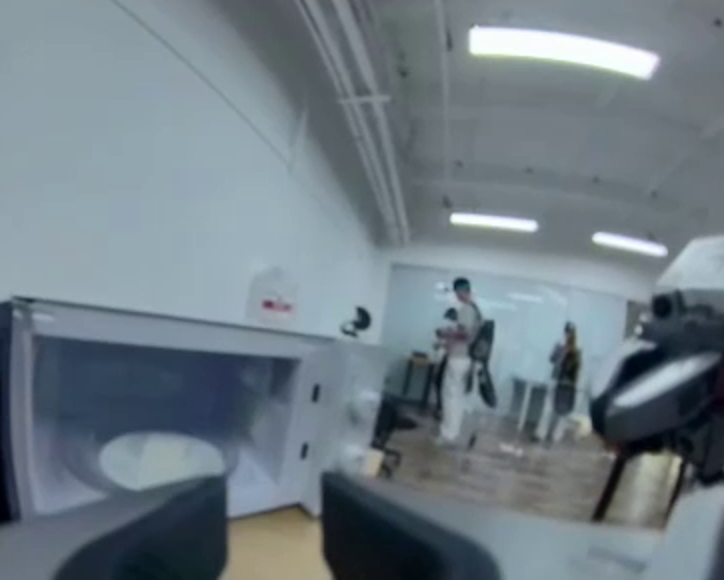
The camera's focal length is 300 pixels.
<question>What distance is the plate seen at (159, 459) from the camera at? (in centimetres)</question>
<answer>27.2 centimetres</answer>
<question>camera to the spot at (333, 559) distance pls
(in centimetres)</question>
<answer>8.5 centimetres</answer>
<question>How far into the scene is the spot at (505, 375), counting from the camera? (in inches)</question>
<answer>181.0 inches</answer>
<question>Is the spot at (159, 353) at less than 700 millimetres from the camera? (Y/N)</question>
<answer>Y</answer>
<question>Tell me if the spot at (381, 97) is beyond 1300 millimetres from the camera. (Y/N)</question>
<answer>Y</answer>
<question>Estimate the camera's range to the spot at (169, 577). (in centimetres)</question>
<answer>4.9 centimetres</answer>
